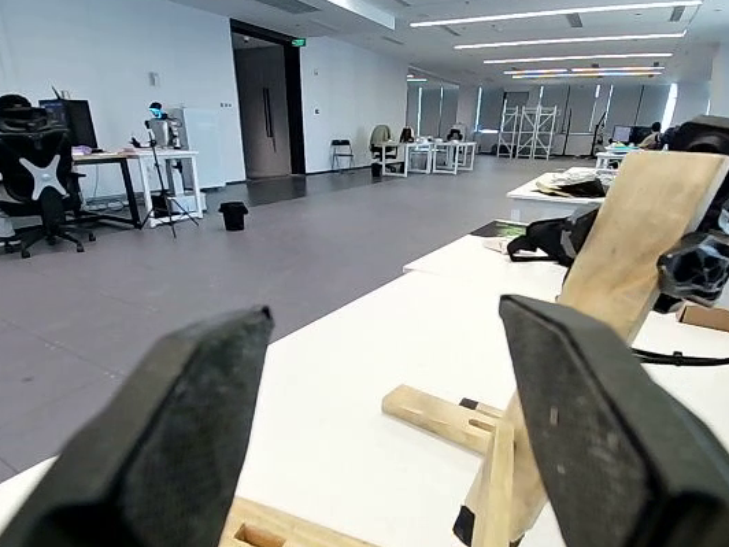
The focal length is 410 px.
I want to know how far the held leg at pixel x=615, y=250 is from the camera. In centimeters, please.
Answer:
21.5
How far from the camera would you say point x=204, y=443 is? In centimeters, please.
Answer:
6.5
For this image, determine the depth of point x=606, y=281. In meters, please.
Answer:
0.217
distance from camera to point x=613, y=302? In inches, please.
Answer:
8.4
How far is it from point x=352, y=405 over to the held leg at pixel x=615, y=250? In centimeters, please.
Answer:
31.9
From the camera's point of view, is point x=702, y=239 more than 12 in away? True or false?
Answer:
false
